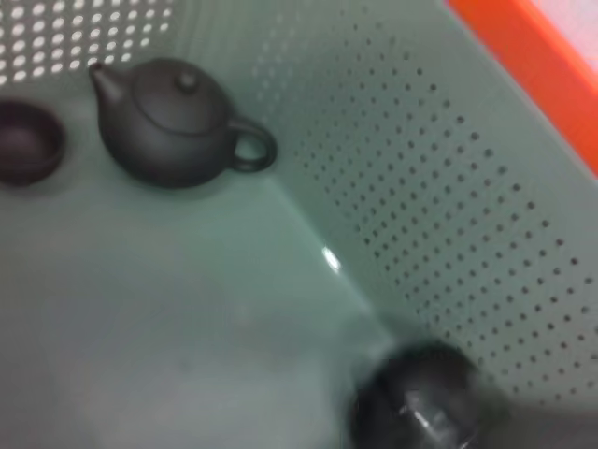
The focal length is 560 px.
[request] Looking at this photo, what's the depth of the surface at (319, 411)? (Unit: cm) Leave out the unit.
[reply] 31.5
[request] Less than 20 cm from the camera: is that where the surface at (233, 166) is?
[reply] No.
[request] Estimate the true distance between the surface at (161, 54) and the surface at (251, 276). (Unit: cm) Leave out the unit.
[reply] 15.0
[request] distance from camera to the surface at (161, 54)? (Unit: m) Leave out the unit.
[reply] 0.357
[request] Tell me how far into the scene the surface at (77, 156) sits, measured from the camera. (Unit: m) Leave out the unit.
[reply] 0.334
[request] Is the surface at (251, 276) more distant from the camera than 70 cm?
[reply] No.
